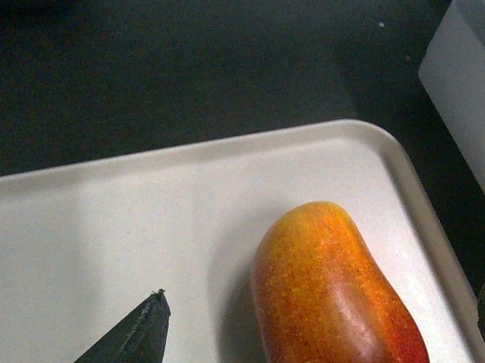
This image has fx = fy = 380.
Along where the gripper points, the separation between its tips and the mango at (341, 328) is 0.014 meters.
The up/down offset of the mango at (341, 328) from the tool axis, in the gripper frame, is 0.023 meters down.
